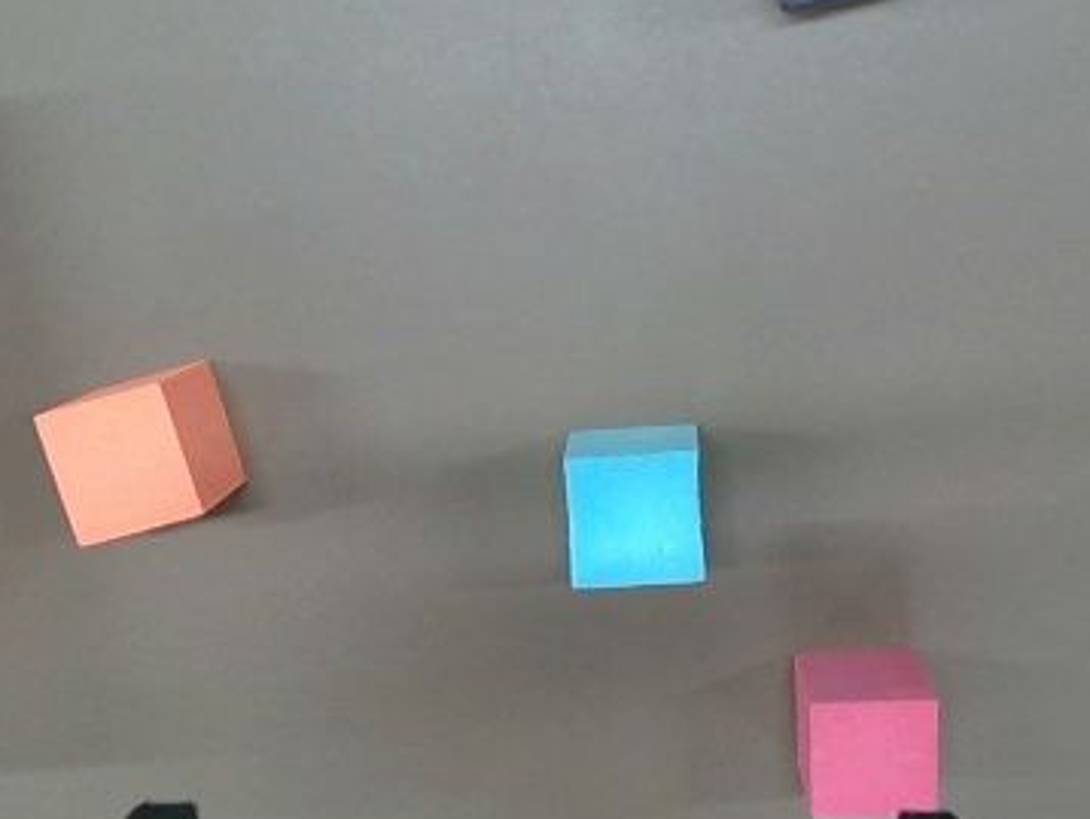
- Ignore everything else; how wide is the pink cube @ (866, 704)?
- 6.3 cm
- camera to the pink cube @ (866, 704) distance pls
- 52.5 cm
